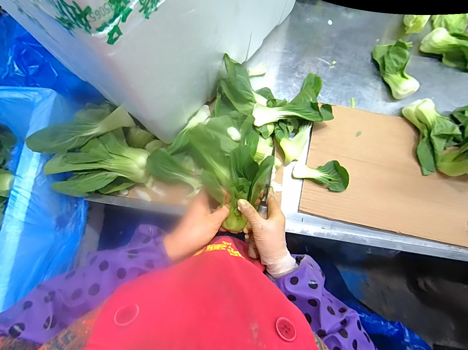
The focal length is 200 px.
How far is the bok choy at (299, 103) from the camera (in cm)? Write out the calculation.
Edges: (253, 121), (331, 106)
True size: about 18.9 cm
Size in pixels = sqrt((331 - 253)^2 + (121 - 106)^2) = 79 px
Distance = focal length * true size / size in pixels = 200 * 18.9 / 79 = 47.8 cm
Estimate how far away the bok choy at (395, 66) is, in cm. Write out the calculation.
Edges: (389, 43), (403, 99)
True size: about 14.4 cm
Size in pixels = sqrt((403 - 389)^2 + (99 - 43)^2) = 58 px
Distance = focal length * true size / size in pixels = 200 * 14.4 / 58 = 49.7 cm
